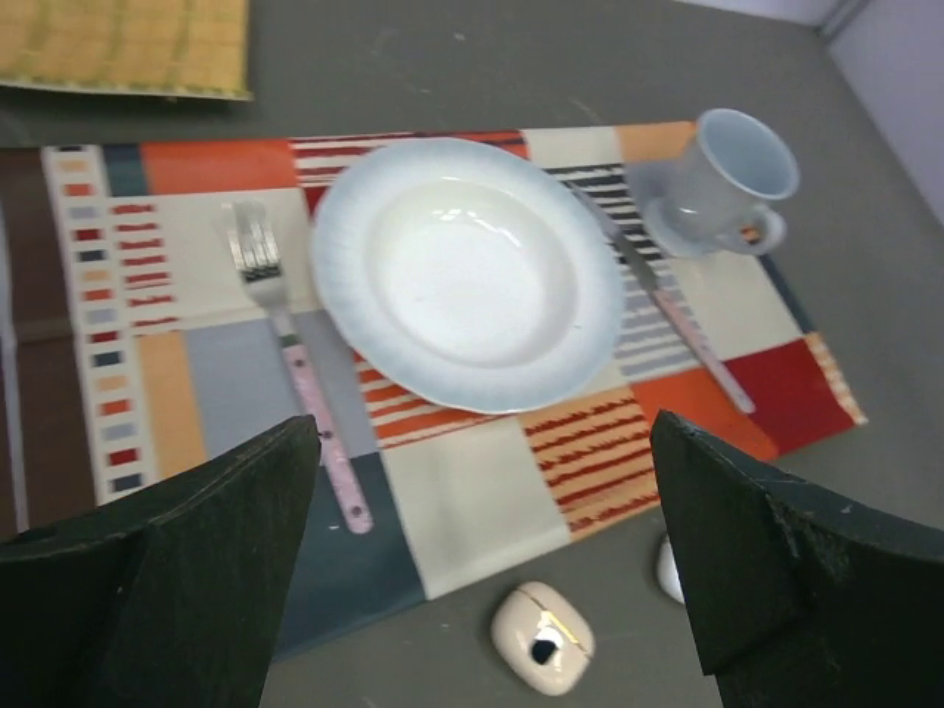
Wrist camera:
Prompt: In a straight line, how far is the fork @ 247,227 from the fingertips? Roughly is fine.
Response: 0.28 metres

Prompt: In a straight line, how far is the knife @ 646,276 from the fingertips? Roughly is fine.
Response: 0.35 metres

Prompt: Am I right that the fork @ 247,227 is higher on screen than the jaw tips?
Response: yes

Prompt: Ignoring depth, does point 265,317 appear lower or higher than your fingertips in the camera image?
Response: higher

